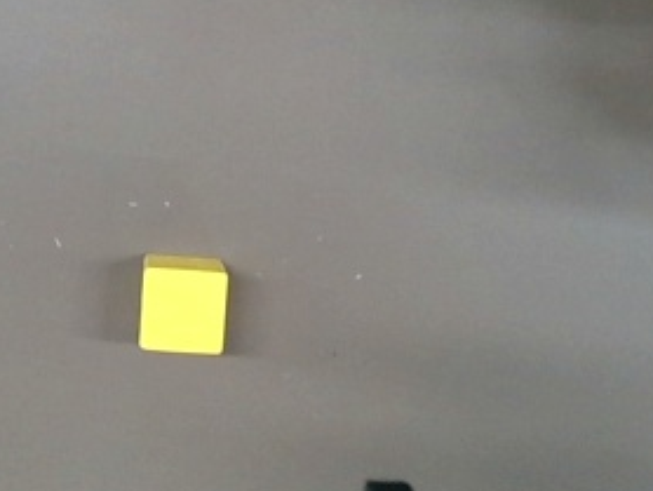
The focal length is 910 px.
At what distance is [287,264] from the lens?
593 mm

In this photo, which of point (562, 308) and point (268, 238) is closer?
point (268, 238)

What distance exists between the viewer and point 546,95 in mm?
603

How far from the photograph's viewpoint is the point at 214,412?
600 mm

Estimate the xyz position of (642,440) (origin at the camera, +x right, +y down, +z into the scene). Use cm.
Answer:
(20.3, 12.6, 64.9)

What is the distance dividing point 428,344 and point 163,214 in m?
0.191

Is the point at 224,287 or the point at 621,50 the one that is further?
the point at 621,50

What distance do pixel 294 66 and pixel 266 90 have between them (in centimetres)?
2.3

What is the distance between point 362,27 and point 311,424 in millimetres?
259

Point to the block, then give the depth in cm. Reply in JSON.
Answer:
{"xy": [184, 308], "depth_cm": 53.3}

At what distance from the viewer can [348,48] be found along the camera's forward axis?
57.8cm

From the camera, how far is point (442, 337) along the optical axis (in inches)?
24.28

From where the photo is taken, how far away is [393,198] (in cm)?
59.8

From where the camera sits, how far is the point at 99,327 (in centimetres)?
57.9

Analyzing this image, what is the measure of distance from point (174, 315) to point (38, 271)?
0.341 feet

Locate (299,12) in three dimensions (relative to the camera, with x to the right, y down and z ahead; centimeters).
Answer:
(-1.7, -14.6, 56.9)

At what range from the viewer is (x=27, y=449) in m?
0.584

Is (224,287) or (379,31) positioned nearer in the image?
(224,287)
